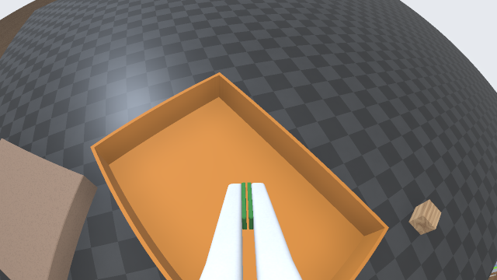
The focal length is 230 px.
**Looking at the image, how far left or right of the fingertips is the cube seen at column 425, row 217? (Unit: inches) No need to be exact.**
right by 7in

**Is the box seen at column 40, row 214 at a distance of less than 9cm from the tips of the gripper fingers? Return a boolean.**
false

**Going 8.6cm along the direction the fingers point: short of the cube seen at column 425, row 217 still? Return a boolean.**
false

